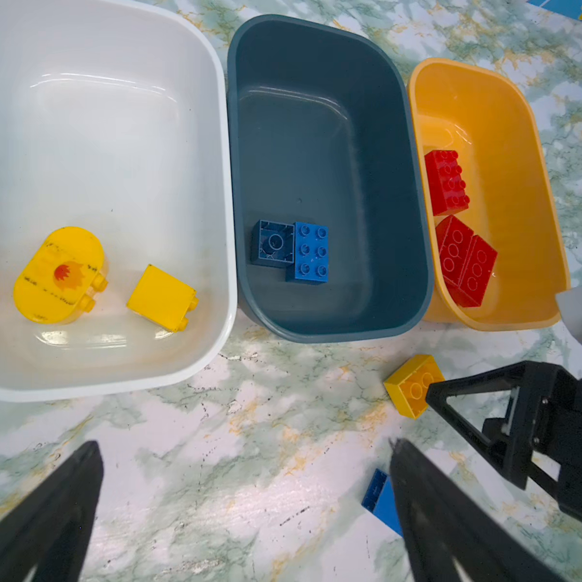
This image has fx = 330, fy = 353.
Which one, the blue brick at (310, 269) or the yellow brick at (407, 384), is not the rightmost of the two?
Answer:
the blue brick
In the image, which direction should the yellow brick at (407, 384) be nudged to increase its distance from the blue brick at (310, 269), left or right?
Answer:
right
